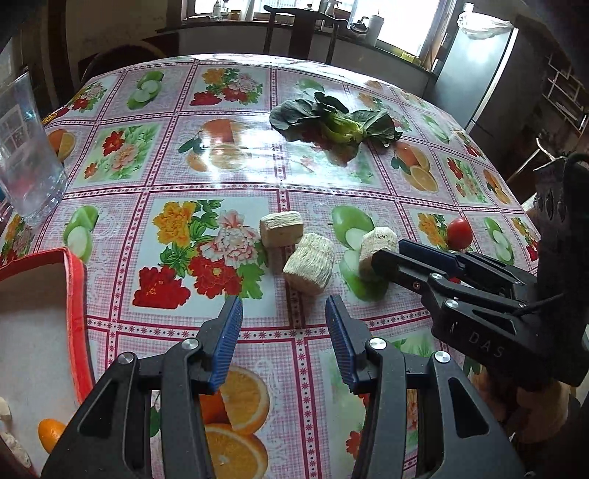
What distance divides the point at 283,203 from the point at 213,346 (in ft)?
0.445

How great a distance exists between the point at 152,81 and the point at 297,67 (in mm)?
234

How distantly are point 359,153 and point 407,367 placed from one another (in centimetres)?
24.1

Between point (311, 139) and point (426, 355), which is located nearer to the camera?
point (426, 355)

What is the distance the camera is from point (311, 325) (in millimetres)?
139

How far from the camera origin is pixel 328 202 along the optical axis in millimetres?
199

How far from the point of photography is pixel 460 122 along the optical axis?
940mm

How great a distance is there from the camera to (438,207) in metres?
0.231

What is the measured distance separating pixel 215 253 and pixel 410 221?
189 mm

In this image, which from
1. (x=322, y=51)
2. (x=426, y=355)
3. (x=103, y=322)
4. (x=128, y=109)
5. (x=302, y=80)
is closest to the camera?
(x=103, y=322)

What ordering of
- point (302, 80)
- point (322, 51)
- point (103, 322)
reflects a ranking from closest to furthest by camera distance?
point (103, 322) → point (302, 80) → point (322, 51)

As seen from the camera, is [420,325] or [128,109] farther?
[128,109]

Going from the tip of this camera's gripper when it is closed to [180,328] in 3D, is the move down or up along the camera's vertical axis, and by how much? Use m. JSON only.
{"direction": "down", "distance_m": 0.019}

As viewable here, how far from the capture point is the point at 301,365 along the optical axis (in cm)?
12.3

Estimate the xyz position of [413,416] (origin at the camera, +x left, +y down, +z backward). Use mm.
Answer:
(-94, 126, -106)

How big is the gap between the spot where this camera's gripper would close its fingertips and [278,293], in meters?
0.017

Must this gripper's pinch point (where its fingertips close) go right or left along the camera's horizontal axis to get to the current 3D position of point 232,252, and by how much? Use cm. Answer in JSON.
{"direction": "left", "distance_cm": 3.6}

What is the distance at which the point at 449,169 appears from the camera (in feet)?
0.909

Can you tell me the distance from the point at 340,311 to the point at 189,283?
0.320 ft

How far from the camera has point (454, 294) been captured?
90 mm

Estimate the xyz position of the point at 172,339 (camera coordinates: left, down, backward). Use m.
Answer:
(0.068, 0.060, -0.118)

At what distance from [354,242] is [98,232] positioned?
0.712 ft

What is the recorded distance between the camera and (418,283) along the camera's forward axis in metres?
0.113

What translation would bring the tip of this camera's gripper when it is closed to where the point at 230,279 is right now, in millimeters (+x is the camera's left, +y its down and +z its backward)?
(34, -10, -16)

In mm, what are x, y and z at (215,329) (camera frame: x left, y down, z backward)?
(29, 37, -89)

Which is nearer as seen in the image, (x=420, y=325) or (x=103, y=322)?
(x=103, y=322)

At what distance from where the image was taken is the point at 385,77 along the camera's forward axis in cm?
113.3
